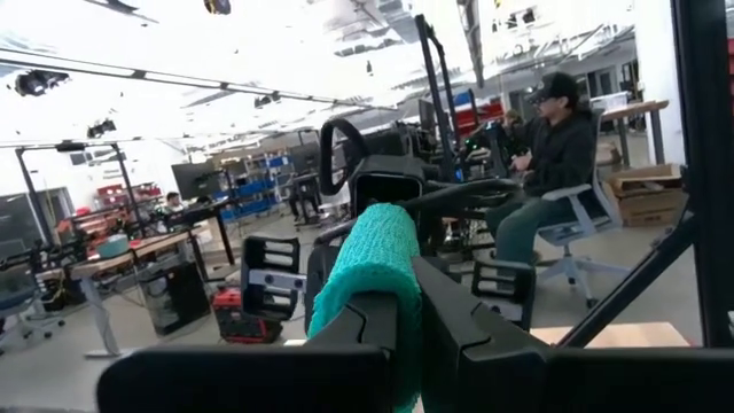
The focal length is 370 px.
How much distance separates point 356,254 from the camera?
0.092 meters

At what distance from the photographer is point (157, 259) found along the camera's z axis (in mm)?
3382

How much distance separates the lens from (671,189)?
9.513ft

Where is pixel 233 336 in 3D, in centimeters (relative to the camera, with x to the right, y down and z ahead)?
(-98.2, 91.9, 267.4)

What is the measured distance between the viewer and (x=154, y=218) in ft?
11.862

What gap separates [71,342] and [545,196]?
4193mm

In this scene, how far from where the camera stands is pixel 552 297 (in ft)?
7.542

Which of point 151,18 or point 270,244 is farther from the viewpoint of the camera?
point 151,18

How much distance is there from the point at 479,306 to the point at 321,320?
0.034 meters

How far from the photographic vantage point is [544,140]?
81.15 inches

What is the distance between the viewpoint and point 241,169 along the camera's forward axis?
5024mm

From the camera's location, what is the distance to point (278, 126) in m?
5.257

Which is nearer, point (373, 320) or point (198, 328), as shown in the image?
point (373, 320)

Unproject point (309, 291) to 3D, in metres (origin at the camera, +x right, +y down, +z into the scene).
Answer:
(-0.035, 0.048, 0.218)

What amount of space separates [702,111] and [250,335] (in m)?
2.679

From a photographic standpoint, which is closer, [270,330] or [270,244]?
[270,244]

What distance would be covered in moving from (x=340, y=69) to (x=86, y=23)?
2934 millimetres
